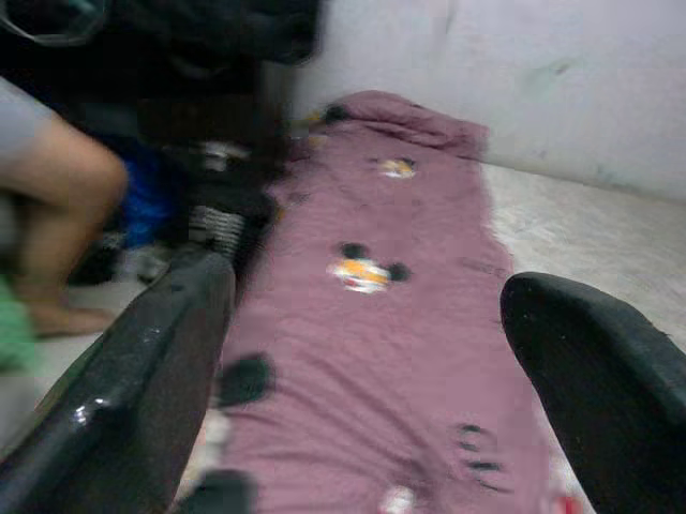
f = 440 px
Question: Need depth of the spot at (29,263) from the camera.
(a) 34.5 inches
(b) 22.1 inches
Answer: (a) 34.5 inches

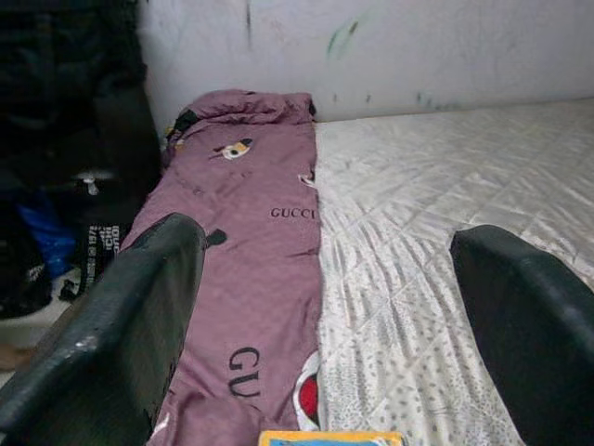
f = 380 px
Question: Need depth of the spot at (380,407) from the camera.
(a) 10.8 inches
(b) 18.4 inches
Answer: (b) 18.4 inches

